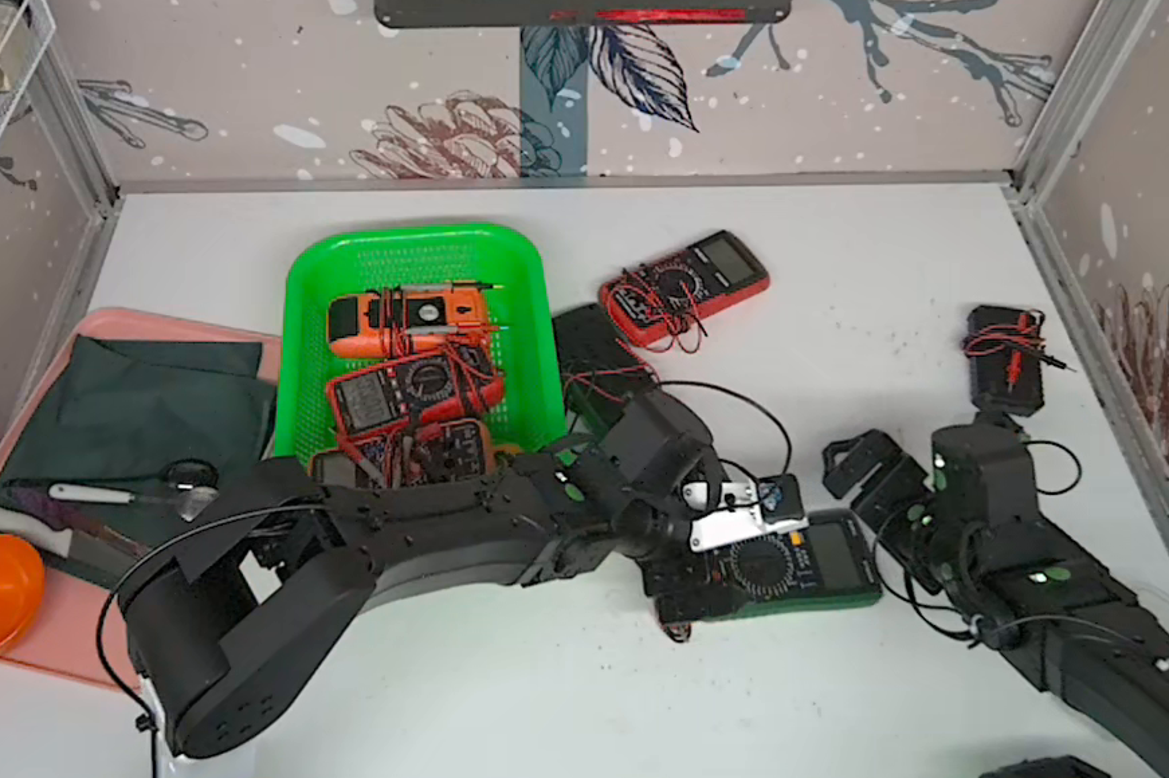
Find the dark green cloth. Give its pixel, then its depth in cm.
(109, 403), 101.8 cm
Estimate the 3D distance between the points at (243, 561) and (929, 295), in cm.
85.4
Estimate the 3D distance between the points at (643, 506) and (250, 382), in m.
0.496
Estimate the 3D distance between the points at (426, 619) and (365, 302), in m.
0.334
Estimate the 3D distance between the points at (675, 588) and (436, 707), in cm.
24.2
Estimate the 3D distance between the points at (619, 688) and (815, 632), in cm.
18.2
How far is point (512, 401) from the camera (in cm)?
101.7
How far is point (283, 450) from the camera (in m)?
0.894
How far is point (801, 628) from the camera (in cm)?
87.2
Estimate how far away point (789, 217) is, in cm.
120.9
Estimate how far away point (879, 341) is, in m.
1.074
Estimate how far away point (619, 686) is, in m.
0.848
